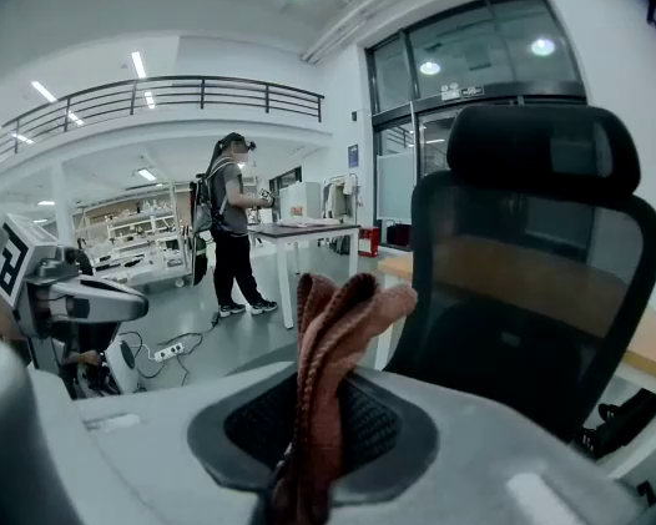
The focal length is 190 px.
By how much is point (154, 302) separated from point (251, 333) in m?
1.54

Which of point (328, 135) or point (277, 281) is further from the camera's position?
point (328, 135)

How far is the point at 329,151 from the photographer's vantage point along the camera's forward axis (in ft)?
12.48

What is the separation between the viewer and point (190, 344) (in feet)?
3.76

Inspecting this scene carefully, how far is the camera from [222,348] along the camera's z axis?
3.782 ft

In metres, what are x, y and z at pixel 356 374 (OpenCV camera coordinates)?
(0.014, 0.053, 0.080)

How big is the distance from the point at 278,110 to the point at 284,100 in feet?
0.95

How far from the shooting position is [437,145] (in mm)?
2487

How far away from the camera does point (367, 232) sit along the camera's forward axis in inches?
129.39

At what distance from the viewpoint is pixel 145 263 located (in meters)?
2.30

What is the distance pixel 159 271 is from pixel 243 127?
2806 mm

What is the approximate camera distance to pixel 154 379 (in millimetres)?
786

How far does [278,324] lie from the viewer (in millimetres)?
1455

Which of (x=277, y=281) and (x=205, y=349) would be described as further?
(x=277, y=281)

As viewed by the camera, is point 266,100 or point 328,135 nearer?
point 266,100

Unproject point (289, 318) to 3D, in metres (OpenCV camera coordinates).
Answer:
(-0.289, 0.429, 1.386)

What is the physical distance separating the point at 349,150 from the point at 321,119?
1.23 metres
